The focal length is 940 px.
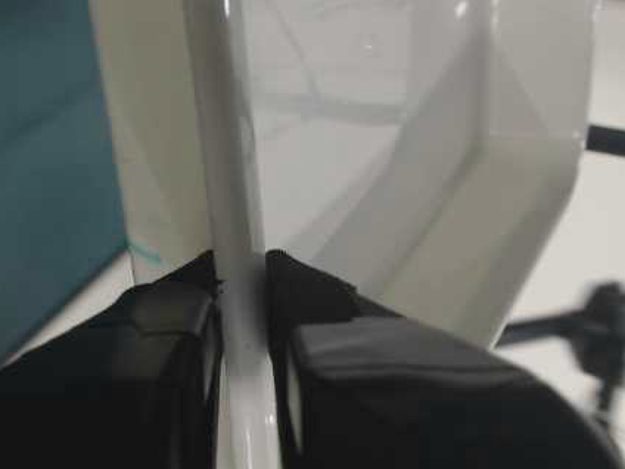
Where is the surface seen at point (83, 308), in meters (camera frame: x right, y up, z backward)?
(-0.161, -0.052, -0.652)

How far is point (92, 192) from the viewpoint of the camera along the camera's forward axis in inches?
25.15

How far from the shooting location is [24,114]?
1.813ft

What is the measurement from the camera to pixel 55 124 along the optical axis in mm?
583

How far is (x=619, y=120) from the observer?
1.276m

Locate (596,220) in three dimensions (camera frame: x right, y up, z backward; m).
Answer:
(0.401, 0.020, -1.351)

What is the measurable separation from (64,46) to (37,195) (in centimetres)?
9.5

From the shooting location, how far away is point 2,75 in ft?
1.726

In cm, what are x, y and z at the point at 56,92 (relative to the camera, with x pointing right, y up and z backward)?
(-16.0, 8.9, -57.8)

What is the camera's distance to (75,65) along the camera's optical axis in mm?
591

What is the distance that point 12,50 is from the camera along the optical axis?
1.739 ft

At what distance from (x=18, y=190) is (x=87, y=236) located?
90 mm

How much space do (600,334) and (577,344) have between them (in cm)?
2.6

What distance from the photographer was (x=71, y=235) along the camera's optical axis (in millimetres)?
625

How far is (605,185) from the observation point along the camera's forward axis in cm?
132.3
